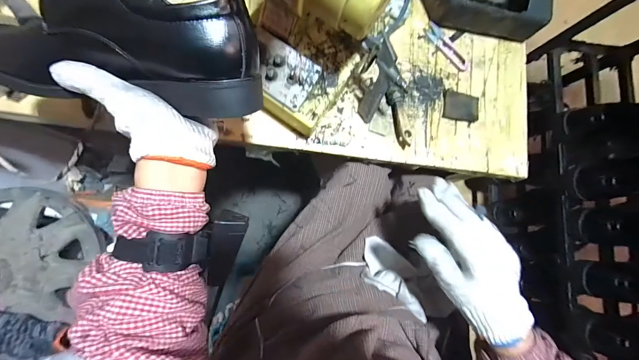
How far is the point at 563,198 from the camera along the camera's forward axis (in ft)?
2.199

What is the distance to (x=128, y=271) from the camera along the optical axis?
0.761 ft

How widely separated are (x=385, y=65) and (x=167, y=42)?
26.5 cm

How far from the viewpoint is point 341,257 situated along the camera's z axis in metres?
0.429

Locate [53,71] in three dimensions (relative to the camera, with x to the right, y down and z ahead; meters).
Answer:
(-0.220, -0.090, 0.234)

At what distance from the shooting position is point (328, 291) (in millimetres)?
394

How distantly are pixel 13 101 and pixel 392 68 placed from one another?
0.539 metres

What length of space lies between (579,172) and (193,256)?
80.9 centimetres

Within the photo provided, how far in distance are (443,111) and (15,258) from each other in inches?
30.05

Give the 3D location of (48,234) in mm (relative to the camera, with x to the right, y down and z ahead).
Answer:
(-478, 96, 499)

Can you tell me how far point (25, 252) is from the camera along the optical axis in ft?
1.575

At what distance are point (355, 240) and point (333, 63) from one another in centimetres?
26.5

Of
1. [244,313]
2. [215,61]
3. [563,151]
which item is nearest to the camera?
[215,61]

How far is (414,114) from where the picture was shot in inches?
18.63

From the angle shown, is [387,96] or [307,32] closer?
[307,32]

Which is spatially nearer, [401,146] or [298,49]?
[298,49]

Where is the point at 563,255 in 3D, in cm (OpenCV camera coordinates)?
(56.7, 17.5, 65.7)

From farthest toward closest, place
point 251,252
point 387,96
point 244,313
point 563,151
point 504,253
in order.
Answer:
point 251,252 → point 563,151 → point 387,96 → point 244,313 → point 504,253

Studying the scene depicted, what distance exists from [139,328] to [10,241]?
17.79 inches

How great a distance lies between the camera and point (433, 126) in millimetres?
474

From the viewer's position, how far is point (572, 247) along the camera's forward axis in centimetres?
63.3

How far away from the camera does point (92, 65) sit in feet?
0.793
